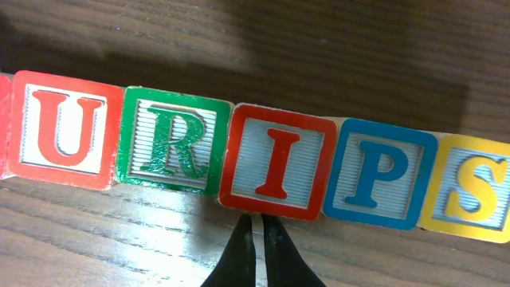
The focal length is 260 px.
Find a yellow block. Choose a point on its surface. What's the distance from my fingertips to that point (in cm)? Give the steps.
Where the fingertips would meet: pixel (251, 237), depth ≈ 9.5 cm
Yellow block: pixel (464, 211), depth ≈ 7.7 cm
Ahead = object depth − fingertip depth = 7.7 − 9.5 = -1.8 cm
Right of the fingertips ≈ 6.4 cm
Down from the fingertips ≈ -1.4 cm
Straight-line distance = √(ahead² + right² + down²) = √((-1.8)² + 6.4² + (-1.4)²) = 6.8 cm
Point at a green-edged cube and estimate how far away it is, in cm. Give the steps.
Pixel: (174, 127)
Edge pixels: (120, 133), (224, 148)
Size in the image = √((224 − 120)² + (148 − 133)²) = 105 px
Physical size ≈ 2.9 cm
Depth = focal length × physical size ÷ size in the image = 260 × 2.9 ÷ 105 = 7.2 cm
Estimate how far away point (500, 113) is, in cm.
10.4
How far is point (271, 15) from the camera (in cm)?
9.9
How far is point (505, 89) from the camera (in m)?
0.10
